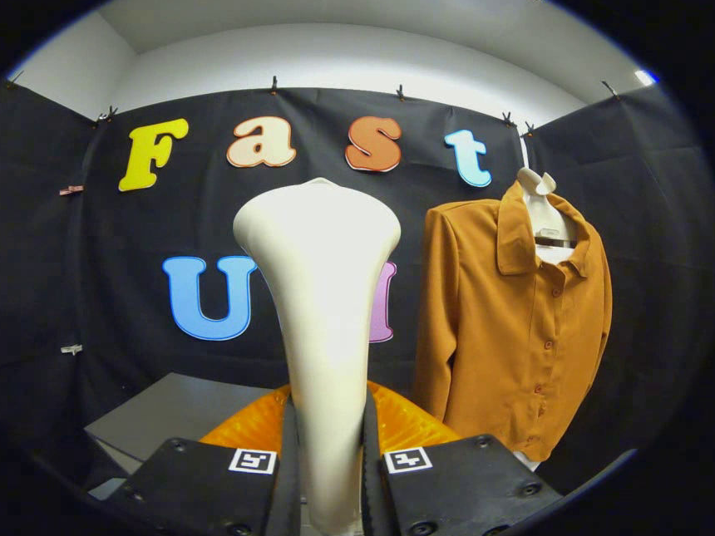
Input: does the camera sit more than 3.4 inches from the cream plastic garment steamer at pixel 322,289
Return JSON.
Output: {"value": true}
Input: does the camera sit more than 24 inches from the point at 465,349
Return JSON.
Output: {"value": false}
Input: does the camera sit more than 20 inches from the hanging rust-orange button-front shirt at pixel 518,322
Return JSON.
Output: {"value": false}
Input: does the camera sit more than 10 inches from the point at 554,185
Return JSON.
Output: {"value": true}
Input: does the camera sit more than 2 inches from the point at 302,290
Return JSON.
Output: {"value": true}
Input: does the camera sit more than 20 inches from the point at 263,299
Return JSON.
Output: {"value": true}
